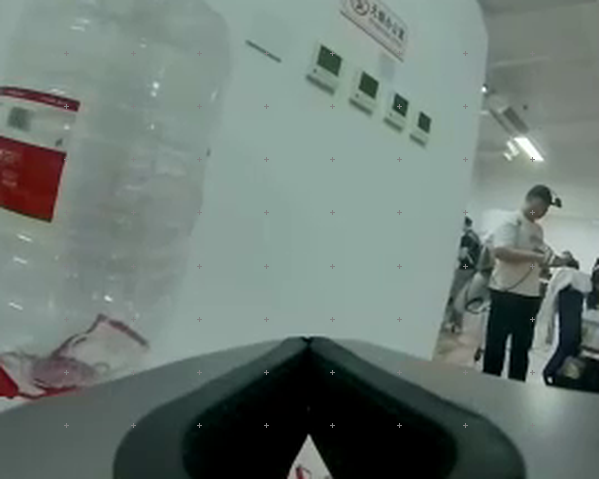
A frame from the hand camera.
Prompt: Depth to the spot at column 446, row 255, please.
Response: 110.3cm

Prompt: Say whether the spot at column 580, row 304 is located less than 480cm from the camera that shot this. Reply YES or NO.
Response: YES

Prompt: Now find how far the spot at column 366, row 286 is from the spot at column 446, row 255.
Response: 41.1cm

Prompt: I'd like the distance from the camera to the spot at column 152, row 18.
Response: 24.9cm

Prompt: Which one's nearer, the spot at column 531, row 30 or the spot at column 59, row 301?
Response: the spot at column 59, row 301

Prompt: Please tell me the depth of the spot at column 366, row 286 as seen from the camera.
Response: 86.6cm

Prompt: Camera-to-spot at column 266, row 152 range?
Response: 61.8cm

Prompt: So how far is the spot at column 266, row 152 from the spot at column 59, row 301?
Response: 42.4cm

